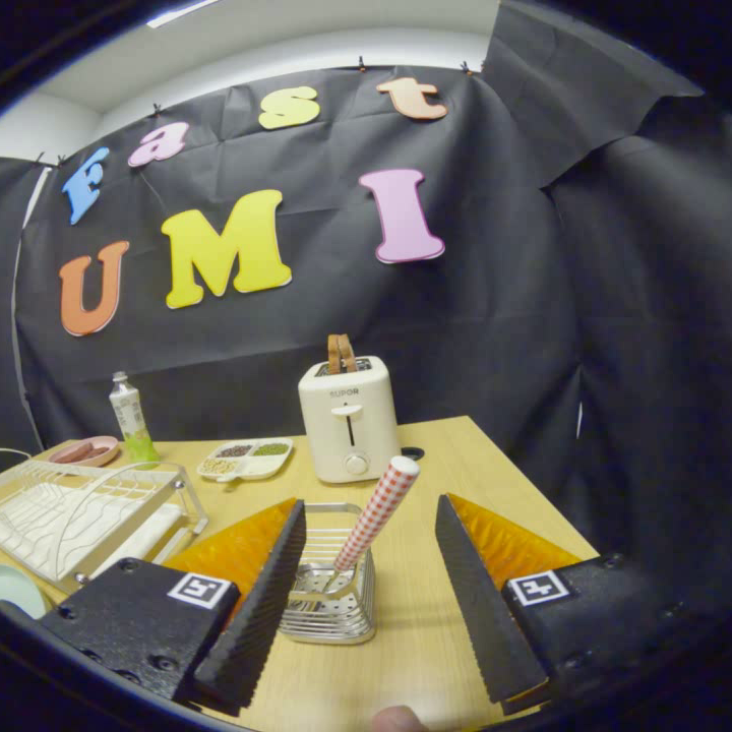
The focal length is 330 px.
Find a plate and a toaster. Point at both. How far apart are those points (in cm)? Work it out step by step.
Plate: pixel (104, 440), depth ~ 61.3 cm
Toaster: pixel (348, 408), depth ~ 40.6 cm
Gap in the image plane ~ 68.4 cm
Depth gap = 61.3 - 40.6 = 20.7 cm
Straight-line distance = sqrt(gap in the image plane**2 + depth gap**2) = sqrt(68.4**2 + 20.7**2) = 71.5 cm
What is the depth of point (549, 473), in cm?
79.9
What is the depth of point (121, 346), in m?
0.71
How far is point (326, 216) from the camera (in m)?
0.71
